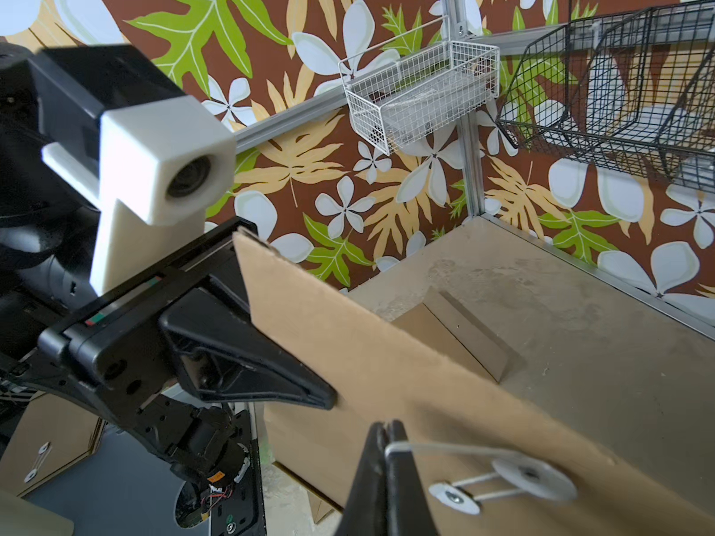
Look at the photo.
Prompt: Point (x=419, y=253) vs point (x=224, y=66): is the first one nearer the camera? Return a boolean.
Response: false

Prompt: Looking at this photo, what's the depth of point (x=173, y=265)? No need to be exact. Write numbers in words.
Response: one hundred fifty-eight millimetres

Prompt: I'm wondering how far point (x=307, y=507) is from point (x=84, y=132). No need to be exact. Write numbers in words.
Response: five hundred twenty-six millimetres

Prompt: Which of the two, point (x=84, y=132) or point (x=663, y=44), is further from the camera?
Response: point (x=663, y=44)

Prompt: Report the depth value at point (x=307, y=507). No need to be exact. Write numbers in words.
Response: four hundred sixty-four millimetres

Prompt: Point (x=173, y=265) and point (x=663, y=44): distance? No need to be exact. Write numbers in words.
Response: five hundred seventy-six millimetres

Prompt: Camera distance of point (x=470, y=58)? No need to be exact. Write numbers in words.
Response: six hundred five millimetres

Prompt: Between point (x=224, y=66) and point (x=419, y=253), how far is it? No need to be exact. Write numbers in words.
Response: five hundred sixty-one millimetres

